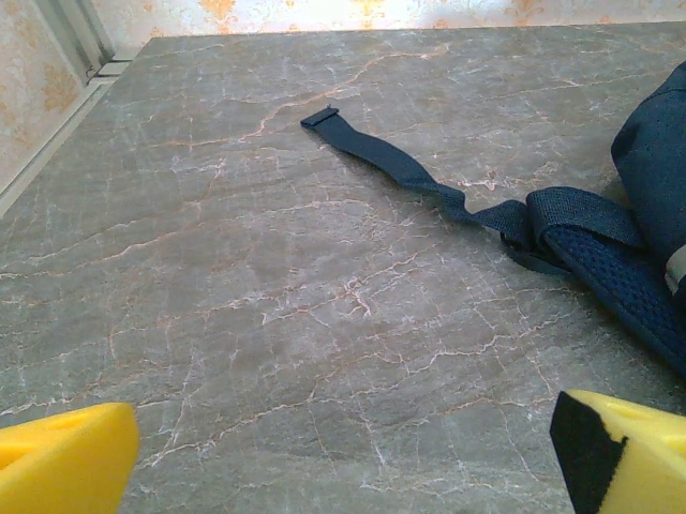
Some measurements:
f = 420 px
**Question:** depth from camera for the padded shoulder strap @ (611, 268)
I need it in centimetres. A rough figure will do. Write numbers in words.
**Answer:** Seventeen centimetres

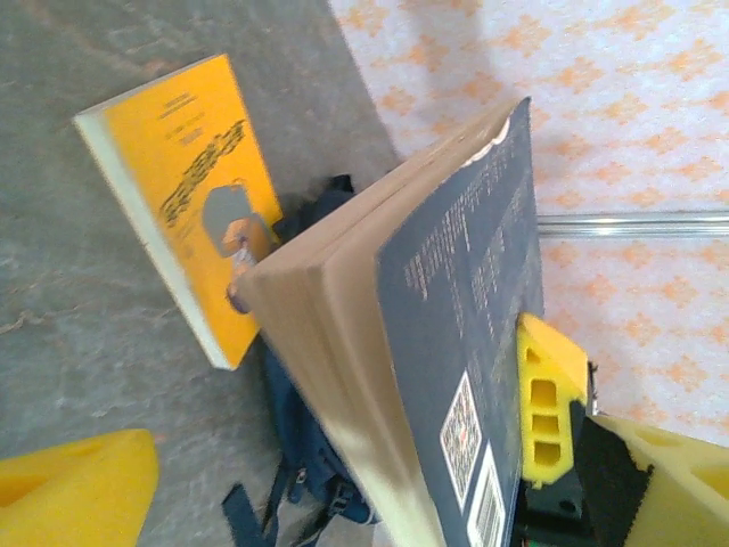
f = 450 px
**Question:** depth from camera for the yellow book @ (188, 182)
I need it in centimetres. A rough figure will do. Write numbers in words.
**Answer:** Thirty-one centimetres

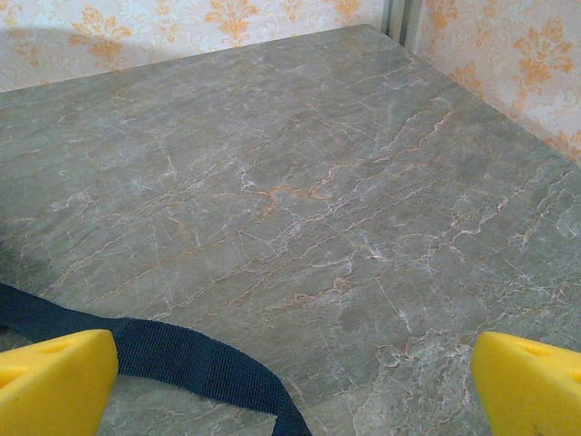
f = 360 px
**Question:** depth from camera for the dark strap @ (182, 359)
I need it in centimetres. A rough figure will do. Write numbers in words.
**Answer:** Sixteen centimetres

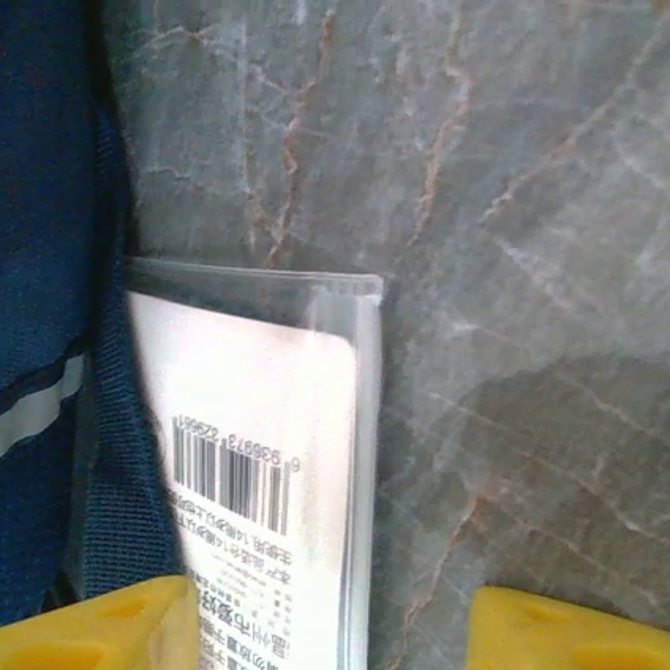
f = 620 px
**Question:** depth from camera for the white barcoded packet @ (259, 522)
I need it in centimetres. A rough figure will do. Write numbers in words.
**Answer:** Ten centimetres

